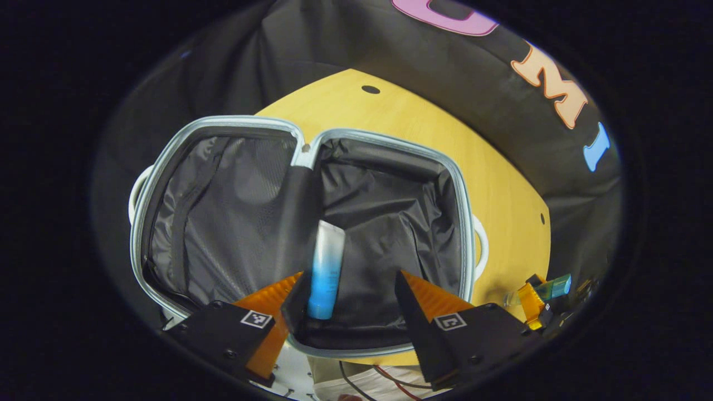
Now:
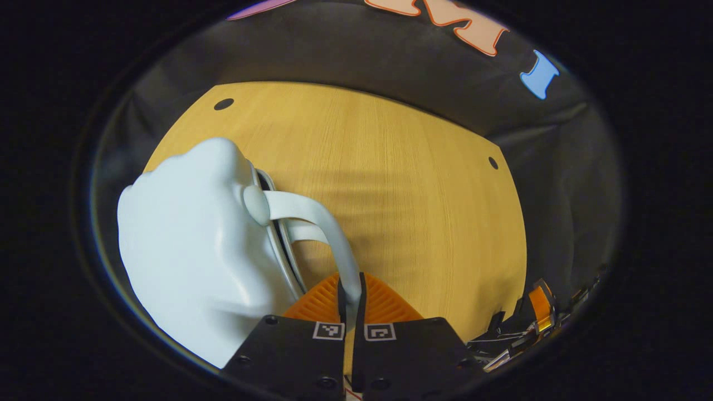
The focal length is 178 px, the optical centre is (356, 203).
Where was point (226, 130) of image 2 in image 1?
[381, 114]
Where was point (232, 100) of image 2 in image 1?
[377, 90]
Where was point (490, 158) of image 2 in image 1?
[541, 214]
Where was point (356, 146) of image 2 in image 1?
[474, 173]
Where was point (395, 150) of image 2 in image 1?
[494, 185]
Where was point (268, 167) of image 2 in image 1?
hidden
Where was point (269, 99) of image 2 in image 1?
[412, 107]
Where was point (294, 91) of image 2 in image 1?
[430, 110]
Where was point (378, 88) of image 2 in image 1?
[487, 133]
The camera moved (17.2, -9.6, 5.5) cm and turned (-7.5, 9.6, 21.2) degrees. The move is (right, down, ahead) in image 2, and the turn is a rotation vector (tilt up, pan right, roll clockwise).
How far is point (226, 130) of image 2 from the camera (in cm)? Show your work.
In image 1: (381, 114)
Lens distortion: too large to triangulate
Estimated depth ≈ 27.2 cm
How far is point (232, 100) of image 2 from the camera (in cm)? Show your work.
In image 1: (377, 90)
Lens distortion: too large to triangulate
Estimated depth ≈ 30.0 cm
